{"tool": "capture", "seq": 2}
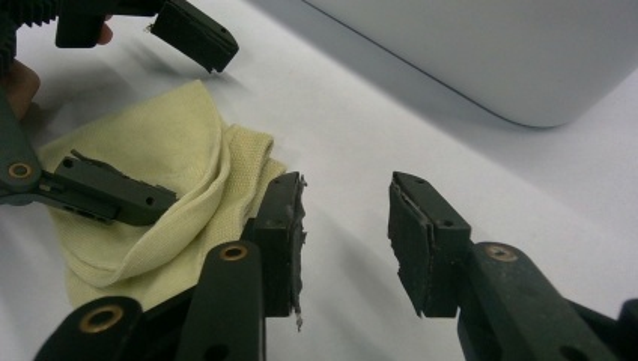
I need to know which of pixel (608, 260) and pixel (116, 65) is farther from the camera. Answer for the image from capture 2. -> pixel (116, 65)
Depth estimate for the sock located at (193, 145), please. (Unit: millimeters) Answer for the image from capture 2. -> 139 mm
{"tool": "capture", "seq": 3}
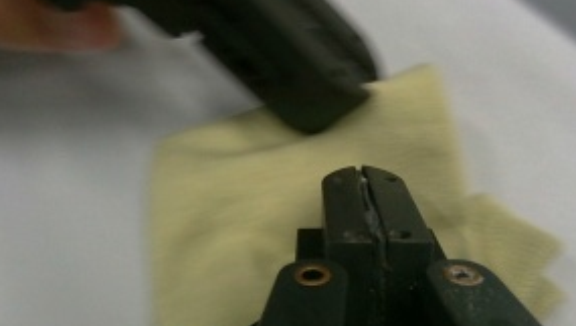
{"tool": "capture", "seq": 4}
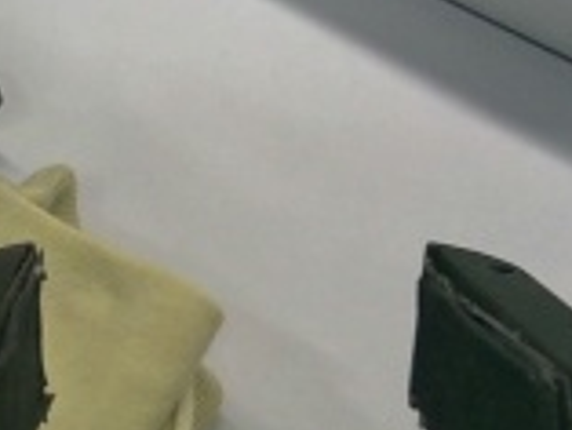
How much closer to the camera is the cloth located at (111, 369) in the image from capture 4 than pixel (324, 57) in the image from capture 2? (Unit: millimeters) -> 80 mm
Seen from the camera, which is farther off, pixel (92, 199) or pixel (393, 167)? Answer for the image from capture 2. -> pixel (393, 167)
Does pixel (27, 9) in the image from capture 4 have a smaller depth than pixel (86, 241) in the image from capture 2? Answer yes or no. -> no
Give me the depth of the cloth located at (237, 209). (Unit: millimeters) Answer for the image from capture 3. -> 104 mm
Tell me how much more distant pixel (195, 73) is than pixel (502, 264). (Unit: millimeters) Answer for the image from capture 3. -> 75 mm
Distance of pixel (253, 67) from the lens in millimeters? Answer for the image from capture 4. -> 208 mm
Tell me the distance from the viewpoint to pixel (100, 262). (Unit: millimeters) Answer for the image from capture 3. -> 130 mm
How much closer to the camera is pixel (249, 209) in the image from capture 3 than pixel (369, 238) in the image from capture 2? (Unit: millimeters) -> 34 mm
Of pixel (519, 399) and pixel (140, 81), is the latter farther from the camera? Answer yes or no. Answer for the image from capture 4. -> yes
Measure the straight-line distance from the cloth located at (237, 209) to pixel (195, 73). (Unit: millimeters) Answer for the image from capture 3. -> 78 mm
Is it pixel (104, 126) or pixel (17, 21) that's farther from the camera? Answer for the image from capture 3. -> pixel (104, 126)
